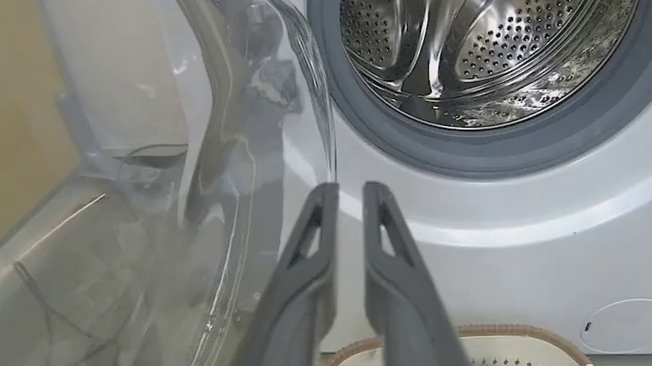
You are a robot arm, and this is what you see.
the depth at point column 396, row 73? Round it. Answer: 83 centimetres
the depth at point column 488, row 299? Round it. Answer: 58 centimetres
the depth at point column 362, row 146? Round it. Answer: 49 centimetres
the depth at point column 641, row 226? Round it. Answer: 48 centimetres
